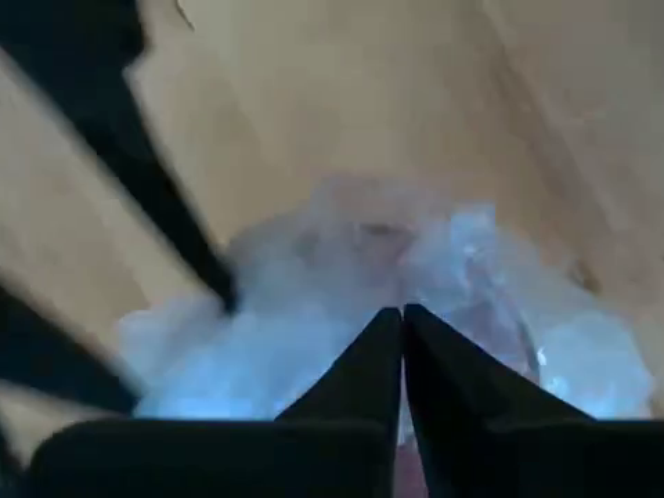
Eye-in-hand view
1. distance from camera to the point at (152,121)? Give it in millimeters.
Approximately 214 millimeters
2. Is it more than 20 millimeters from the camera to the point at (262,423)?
Yep
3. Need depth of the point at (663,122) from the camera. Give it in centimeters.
Approximately 19 centimeters
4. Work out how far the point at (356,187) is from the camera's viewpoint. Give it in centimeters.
Approximately 20 centimeters
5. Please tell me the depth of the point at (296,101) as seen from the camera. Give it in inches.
Approximately 8 inches
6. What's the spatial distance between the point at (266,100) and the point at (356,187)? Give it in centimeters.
Approximately 6 centimeters
